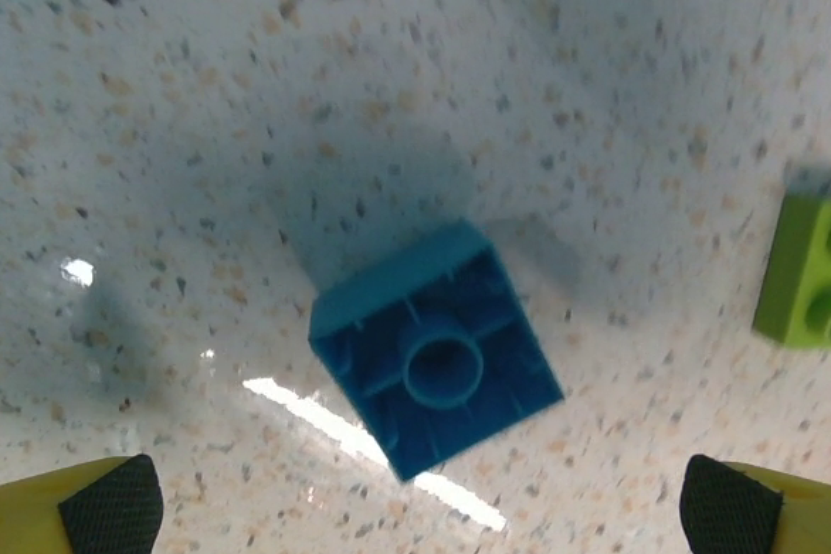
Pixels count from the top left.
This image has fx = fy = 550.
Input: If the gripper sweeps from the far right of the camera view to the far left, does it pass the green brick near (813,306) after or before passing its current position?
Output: Before
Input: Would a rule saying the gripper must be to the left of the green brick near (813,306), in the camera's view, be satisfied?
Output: Yes
